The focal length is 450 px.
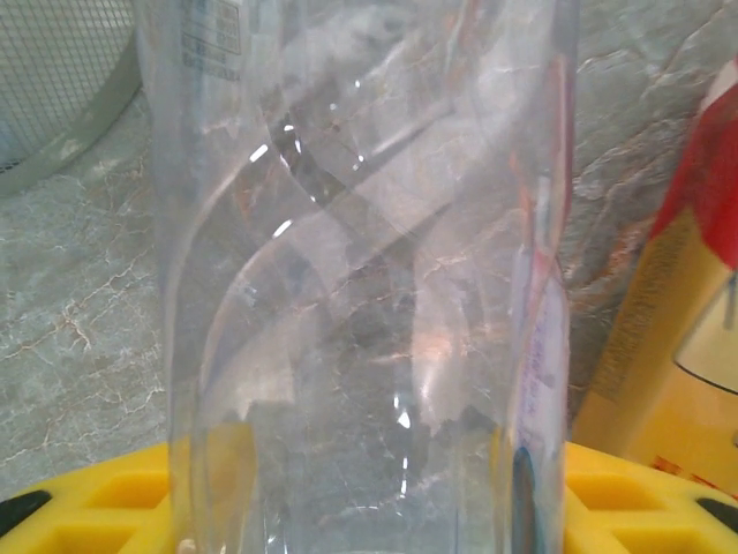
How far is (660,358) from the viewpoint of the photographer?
0.113m

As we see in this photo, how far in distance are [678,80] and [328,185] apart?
0.438 ft

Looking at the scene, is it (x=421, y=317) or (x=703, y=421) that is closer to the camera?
(x=703, y=421)

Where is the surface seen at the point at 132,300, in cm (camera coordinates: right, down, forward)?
(-9.9, 1.0, 19.4)

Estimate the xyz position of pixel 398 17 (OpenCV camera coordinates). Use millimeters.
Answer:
(14, -101, 175)

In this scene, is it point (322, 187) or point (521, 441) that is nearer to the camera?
point (521, 441)

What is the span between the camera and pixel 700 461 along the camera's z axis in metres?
0.103

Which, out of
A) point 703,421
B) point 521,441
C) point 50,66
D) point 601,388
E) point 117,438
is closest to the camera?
point 521,441

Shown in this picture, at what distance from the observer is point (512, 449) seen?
0.079 meters

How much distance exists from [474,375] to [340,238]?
72mm

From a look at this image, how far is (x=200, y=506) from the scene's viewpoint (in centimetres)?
6.6

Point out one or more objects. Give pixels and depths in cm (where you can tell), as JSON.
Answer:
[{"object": "clear plastic bottle", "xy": [369, 289]}, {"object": "gold-label bottle", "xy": [680, 346], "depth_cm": 10.8}]

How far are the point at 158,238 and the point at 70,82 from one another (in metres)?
0.066

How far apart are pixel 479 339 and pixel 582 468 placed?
0.089 m

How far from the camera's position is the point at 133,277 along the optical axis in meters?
0.194

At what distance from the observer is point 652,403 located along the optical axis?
0.111 meters

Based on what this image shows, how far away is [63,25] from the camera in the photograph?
15.6 cm

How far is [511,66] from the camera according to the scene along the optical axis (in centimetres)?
16.9
